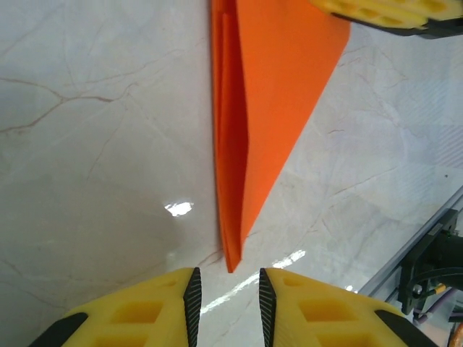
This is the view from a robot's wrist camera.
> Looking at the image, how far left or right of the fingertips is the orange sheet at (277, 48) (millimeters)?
20 right
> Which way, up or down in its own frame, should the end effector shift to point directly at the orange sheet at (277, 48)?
up
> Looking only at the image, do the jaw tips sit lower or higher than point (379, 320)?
higher
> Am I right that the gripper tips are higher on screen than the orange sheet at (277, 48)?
no
